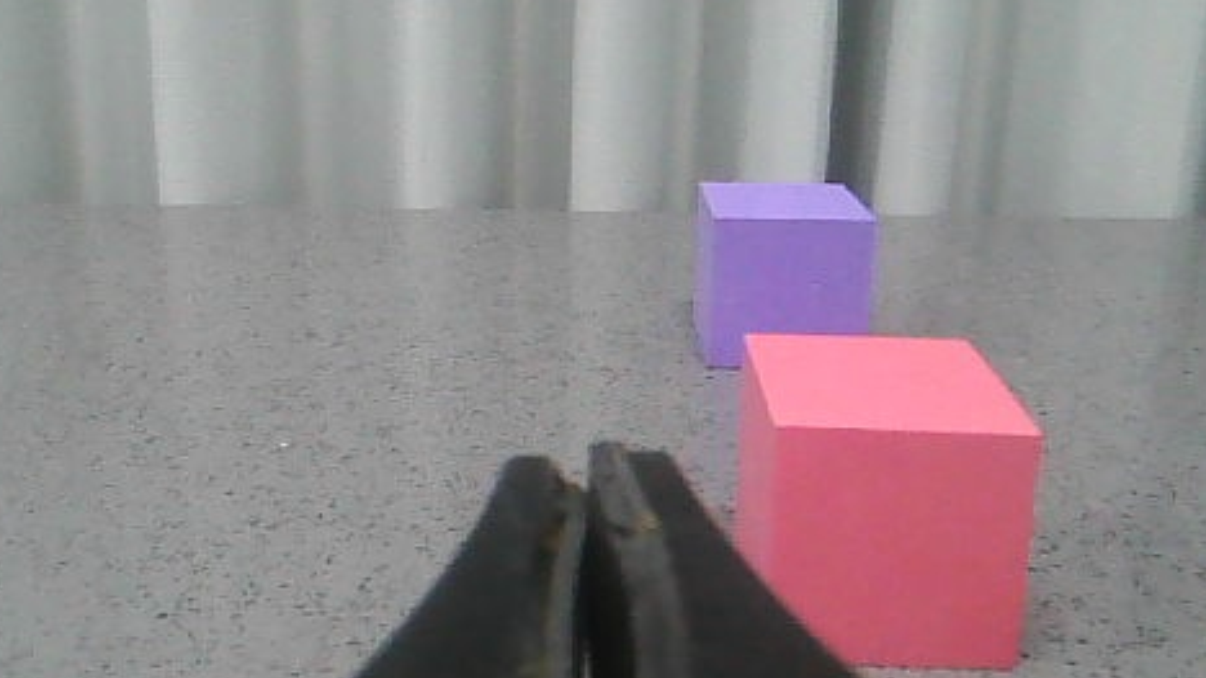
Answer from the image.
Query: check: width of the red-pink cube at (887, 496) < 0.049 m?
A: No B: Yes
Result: A
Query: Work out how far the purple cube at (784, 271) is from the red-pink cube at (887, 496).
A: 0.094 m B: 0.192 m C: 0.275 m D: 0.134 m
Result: B
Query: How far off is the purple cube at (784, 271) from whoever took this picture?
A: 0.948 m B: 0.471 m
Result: B
